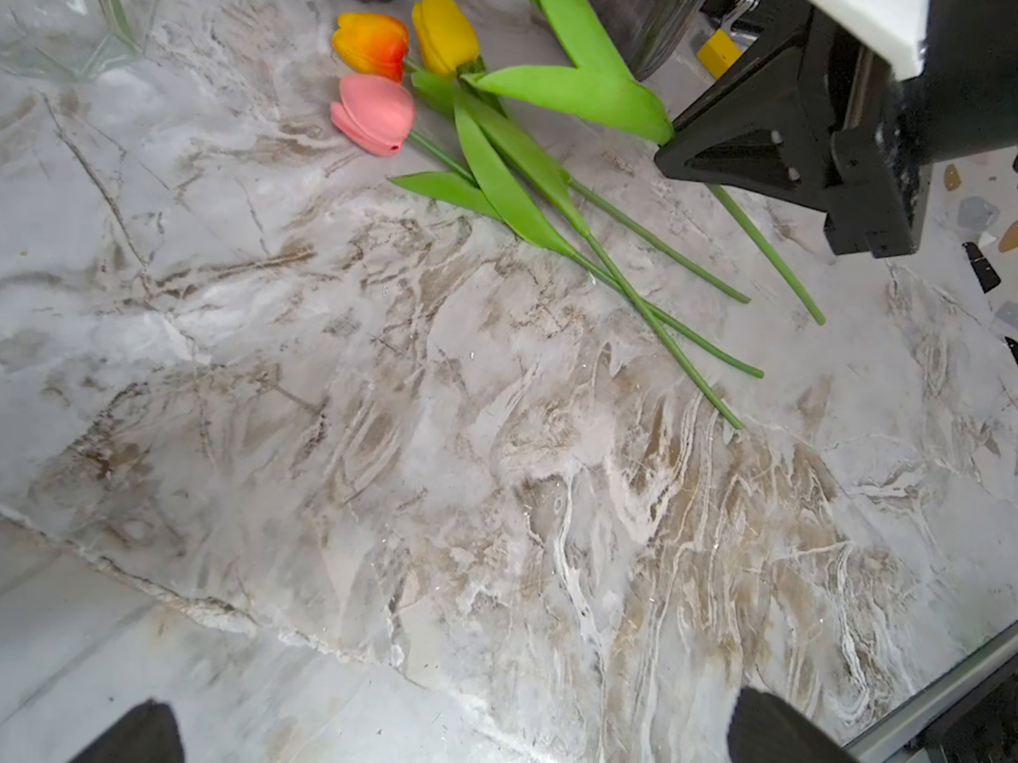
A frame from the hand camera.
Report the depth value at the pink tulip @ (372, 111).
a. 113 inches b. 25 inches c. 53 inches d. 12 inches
d
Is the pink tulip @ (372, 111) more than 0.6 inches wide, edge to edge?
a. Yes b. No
a
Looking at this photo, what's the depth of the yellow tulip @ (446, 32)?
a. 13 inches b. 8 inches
a
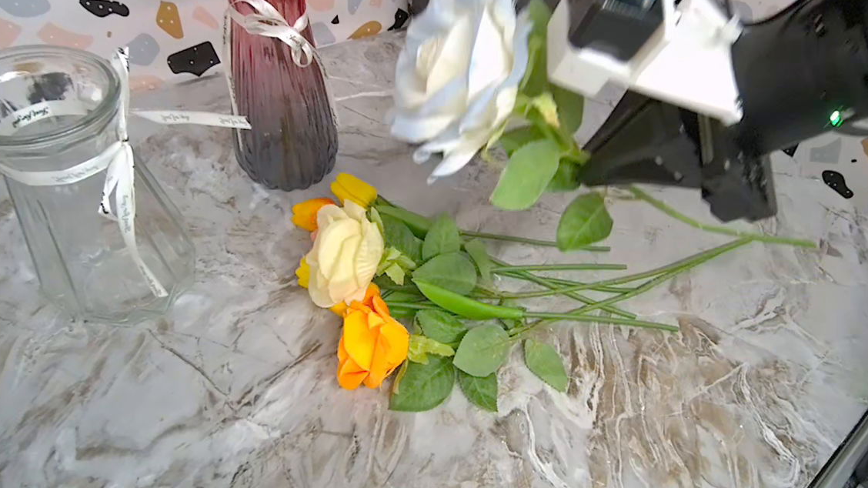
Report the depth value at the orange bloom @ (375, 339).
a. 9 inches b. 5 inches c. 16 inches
c
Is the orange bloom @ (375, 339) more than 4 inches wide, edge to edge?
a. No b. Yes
a
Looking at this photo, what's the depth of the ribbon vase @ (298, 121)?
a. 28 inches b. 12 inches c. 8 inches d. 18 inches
d
